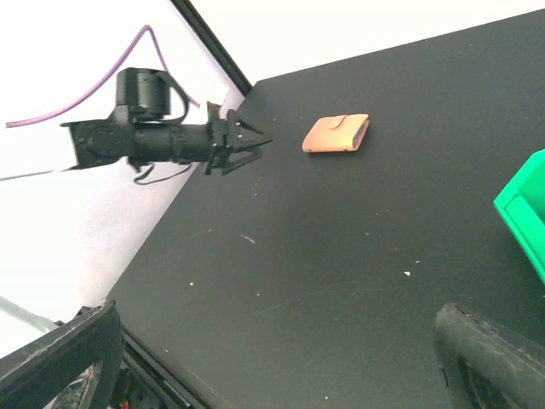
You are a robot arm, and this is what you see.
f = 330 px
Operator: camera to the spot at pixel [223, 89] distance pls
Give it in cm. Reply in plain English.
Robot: Close to 96.7 centimeters.
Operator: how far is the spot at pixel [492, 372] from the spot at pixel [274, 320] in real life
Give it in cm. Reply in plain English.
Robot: About 39.5 centimeters, straight-line.
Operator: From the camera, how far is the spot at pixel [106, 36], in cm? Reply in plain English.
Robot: Depth: 74.0 centimeters.
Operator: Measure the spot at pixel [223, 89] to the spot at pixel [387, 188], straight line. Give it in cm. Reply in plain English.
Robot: Straight line: 66.0 centimeters.
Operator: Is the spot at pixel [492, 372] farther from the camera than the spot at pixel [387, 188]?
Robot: no
